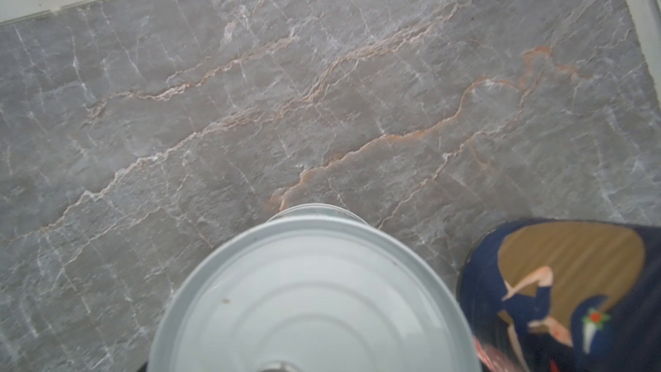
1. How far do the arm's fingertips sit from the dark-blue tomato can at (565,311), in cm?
The gap is 8 centimeters.
